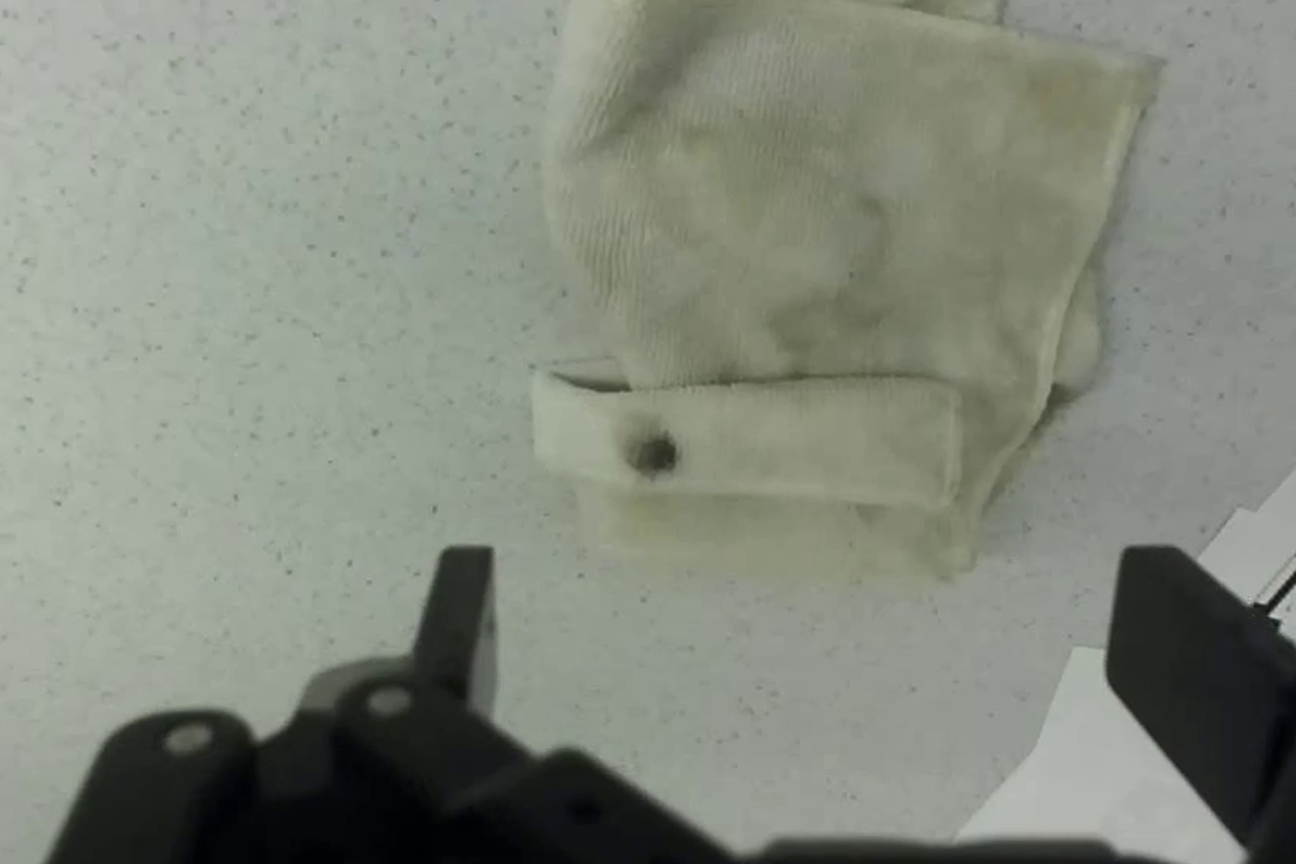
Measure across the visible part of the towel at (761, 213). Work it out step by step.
Physical size ~ 15.6 cm
Edge pixels: (545, 202), (1104, 232)
Size in pixels = sqrt((1104 - 545)**2 + (232 - 202)**2) = 560 px
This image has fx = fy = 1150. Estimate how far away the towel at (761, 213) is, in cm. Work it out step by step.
Depth = focal length * physical size / size in pixels = 1150 * 15.6 / 560 = 32.0 cm
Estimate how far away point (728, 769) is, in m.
0.454
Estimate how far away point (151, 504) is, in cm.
37.4
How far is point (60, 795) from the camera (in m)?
0.447
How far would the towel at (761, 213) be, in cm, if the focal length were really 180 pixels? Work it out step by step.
Depth = focal length * physical size / size in pixels = 180 * 15.6 / 560 = 5.0 cm
